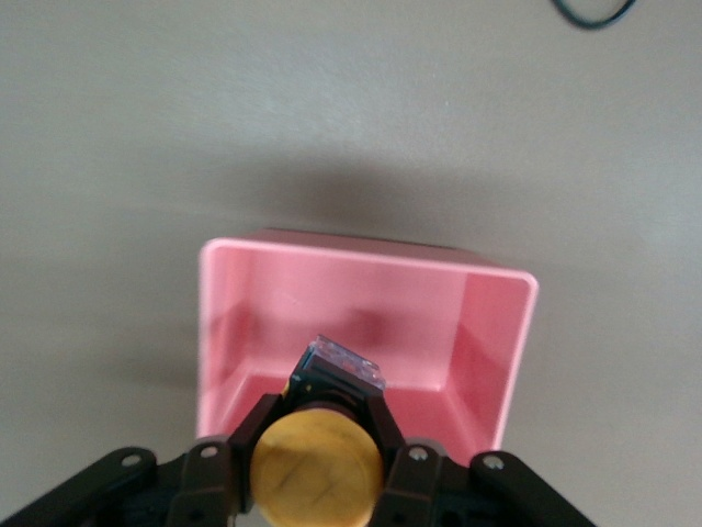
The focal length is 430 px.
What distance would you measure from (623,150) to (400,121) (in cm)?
12.8

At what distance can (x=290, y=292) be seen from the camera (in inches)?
9.78

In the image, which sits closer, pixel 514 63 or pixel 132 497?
pixel 132 497

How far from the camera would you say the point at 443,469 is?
11.0 cm

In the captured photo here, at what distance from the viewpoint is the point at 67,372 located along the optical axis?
0.26 meters

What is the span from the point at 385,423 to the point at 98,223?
19.7 centimetres

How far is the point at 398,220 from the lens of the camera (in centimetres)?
24.2

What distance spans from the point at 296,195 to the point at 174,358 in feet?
0.41

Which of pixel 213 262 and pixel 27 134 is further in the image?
pixel 27 134

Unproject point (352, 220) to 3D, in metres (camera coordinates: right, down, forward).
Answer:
(-0.001, -0.026, 0.241)

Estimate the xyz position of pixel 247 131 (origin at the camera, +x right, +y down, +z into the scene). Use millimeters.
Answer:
(-57, -72, 227)

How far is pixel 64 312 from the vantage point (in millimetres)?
248

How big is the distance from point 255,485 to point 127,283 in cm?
17.1

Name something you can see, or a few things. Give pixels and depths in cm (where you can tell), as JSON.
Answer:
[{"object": "yellow button", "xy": [318, 467], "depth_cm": 11.9}, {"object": "pink tray", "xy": [362, 264]}]

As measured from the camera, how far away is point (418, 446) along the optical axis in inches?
4.72

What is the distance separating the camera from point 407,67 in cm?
22.3

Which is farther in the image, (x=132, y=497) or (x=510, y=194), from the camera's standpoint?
(x=510, y=194)

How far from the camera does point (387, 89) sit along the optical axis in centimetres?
22.5
